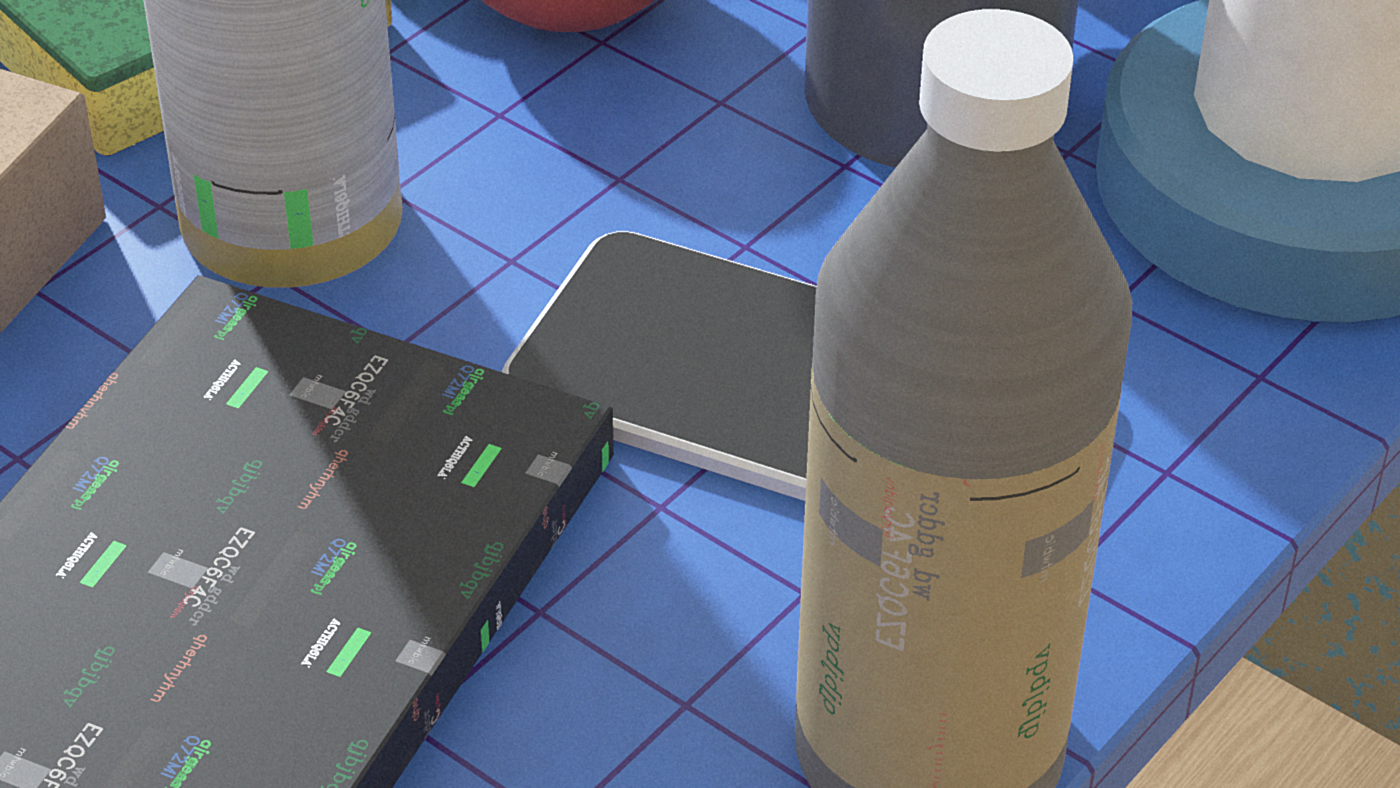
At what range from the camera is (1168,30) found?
879 mm

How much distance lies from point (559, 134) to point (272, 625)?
0.768ft

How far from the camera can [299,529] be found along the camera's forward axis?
29.29 inches

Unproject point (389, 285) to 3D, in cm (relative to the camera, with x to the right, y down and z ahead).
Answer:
(-9.2, -3.2, 84.3)

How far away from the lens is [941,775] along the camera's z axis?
676 mm

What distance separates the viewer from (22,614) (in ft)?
2.368

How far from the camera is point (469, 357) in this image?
82.1cm

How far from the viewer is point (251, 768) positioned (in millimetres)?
687

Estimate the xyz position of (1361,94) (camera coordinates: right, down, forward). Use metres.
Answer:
(0.188, -0.085, 0.805)

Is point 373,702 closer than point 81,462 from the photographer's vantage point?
Yes

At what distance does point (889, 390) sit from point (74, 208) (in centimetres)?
34.0

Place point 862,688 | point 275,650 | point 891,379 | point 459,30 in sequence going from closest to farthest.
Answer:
1. point 891,379
2. point 862,688
3. point 275,650
4. point 459,30

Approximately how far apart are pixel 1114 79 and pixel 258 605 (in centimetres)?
31.5

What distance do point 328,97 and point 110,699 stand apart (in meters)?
0.192

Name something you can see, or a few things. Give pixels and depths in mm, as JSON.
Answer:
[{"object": "bottle", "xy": [960, 437], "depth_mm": 598}]

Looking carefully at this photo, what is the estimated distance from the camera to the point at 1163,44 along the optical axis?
2.867 ft

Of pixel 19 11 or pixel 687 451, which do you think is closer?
pixel 687 451

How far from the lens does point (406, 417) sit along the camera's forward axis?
77.4 centimetres
